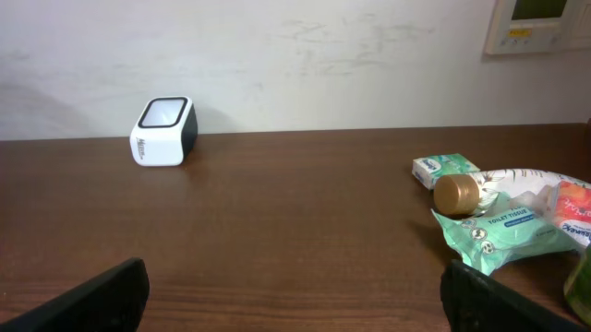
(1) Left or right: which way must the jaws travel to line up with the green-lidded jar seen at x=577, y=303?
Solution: right
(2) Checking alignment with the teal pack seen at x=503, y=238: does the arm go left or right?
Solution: right
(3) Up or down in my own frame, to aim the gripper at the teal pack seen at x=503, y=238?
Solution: down
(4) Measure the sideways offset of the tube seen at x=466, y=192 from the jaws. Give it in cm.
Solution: right by 19.5cm
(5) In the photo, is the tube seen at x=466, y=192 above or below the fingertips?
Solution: above
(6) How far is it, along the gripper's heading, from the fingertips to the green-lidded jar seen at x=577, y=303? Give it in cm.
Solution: 10.9cm
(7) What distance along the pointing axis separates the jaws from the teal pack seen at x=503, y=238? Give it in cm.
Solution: 15.4cm
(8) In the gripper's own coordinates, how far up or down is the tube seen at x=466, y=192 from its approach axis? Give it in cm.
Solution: down by 9.7cm
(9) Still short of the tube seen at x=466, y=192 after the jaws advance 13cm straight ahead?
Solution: yep
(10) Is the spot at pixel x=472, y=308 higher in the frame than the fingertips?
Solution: nope
